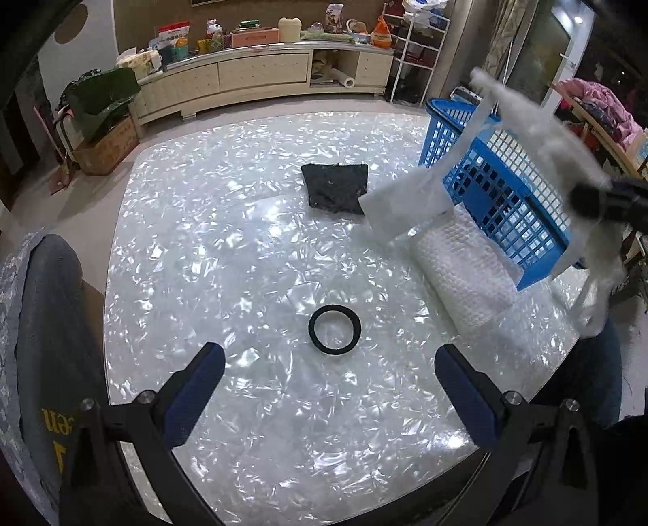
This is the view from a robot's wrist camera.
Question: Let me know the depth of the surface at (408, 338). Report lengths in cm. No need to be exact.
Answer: 23 centimetres

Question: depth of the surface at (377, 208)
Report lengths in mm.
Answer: 263 millimetres

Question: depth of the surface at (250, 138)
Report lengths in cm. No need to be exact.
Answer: 36 centimetres

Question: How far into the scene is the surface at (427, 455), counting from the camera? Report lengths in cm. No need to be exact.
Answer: 17 centimetres

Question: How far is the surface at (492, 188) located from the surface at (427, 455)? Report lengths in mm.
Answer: 275 millimetres

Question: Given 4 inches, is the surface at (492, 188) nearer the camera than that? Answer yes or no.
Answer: No

